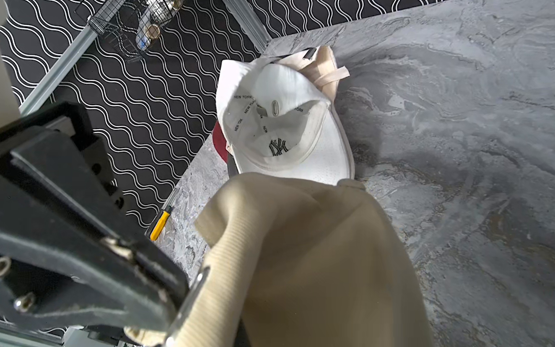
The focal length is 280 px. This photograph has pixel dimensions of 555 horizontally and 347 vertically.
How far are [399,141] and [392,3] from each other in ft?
1.135

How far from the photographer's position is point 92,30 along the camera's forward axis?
56.7 centimetres

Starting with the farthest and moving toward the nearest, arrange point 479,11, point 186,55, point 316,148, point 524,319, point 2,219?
point 186,55
point 479,11
point 316,148
point 524,319
point 2,219

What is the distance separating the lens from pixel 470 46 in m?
0.493

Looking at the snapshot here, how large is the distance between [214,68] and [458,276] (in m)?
0.751

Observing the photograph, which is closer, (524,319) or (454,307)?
(524,319)

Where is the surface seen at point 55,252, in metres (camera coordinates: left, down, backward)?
(0.071, 0.024, -0.079)

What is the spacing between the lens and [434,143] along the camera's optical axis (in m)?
0.443

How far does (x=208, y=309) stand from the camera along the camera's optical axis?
7.2 centimetres

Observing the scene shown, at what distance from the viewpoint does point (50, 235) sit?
8.0 centimetres

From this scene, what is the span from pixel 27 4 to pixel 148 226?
0.589 meters

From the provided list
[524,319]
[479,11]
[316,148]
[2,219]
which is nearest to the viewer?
[2,219]

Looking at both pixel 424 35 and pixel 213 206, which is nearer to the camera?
pixel 213 206

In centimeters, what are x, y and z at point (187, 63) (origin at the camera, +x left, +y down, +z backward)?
(26.9, -30.5, -78.1)

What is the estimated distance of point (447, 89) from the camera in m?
0.475

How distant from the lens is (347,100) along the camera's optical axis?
575mm

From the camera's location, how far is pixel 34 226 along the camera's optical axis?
3.09 inches

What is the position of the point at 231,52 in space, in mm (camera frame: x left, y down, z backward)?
(153, -370, -887)

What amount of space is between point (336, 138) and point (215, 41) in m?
0.580

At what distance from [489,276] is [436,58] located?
327 mm

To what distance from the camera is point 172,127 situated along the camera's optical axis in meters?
0.783

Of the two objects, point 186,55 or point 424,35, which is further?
point 186,55

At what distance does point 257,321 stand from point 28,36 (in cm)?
73.3
